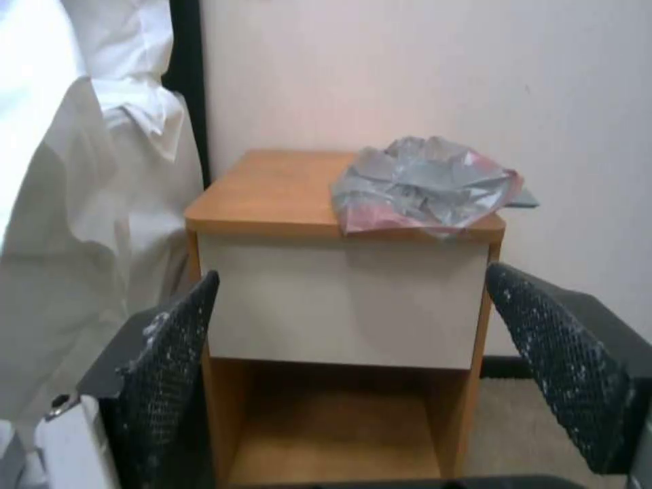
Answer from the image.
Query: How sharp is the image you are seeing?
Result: The image is a little soft and grainy, but the main objects are still easy to make out.
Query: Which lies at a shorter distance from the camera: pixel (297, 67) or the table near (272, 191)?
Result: table near (272, 191)
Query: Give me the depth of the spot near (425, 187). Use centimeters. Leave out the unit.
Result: 39.2
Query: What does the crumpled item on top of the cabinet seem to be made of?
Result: It seems to be made of thin, partly see-through plastic.
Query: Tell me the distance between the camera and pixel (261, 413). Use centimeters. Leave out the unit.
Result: 67.9
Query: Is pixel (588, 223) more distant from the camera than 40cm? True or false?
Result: True.
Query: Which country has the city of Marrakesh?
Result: Morocco
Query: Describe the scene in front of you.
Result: A small wood-toned cabinet with a pale front panel and an open lower shelf stands against a plain light wall. A crumpled grey and reddish sheet or bag lies on its top, and white draped material fills the left side. My dark gripper fingers show at both sides of the view.
